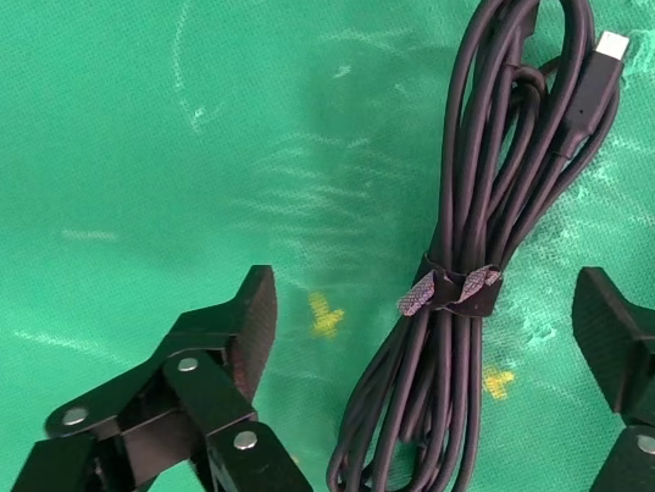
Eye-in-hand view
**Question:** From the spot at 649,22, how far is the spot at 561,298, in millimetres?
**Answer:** 89 mm

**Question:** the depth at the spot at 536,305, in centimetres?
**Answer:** 16.8 cm

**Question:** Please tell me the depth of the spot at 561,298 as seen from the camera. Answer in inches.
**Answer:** 6.5 in

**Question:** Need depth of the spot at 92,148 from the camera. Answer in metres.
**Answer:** 0.183 m

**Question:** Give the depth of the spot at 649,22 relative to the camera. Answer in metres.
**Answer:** 0.149 m

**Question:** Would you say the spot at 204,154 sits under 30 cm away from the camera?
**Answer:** yes

